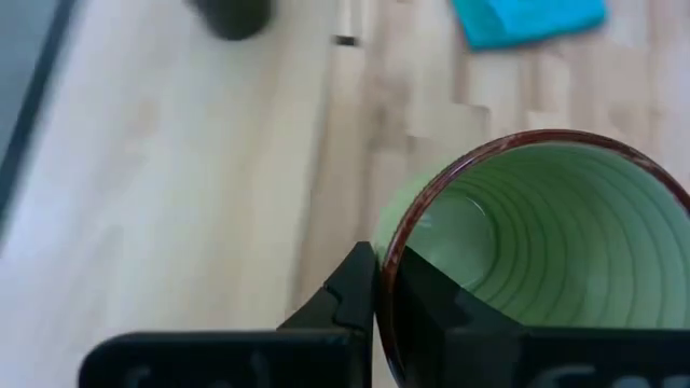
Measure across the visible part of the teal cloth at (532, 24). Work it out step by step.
True size: about 15.8 cm
Endpoints: (464, 24), (598, 24)
Apparent size = 598 - 464 = 134 px
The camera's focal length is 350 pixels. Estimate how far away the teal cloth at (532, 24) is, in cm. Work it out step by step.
Distance from the camera = focal length * true size / apparent size = 350 * 15.8 / 134 = 41.3 cm
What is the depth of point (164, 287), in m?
0.216
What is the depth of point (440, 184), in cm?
8.3
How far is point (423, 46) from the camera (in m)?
0.411
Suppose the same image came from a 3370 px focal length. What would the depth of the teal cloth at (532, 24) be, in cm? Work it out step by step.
Distance from the camera = focal length * true size / apparent size = 3370 * 15.8 / 134 = 397.4 cm
